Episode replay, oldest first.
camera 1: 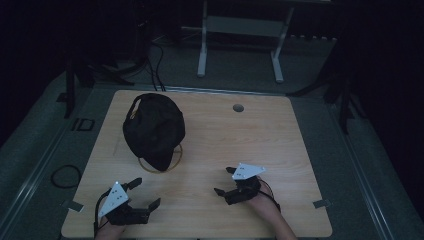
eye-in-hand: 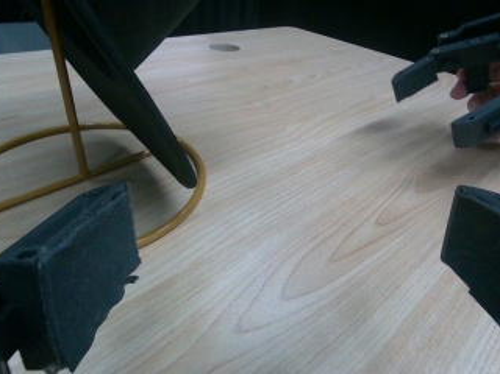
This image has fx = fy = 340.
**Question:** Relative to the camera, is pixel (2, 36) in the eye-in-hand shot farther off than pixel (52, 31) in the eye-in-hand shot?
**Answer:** yes

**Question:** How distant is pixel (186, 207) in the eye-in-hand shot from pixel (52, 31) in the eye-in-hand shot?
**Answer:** 116mm

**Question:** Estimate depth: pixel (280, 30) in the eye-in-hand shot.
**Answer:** 693mm

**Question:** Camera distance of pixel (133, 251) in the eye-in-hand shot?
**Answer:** 90mm

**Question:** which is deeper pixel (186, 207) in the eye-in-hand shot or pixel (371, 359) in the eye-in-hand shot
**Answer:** pixel (186, 207) in the eye-in-hand shot

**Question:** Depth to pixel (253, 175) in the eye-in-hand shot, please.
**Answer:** 255mm

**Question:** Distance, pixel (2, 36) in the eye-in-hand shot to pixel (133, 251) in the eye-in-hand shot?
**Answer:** 1752mm

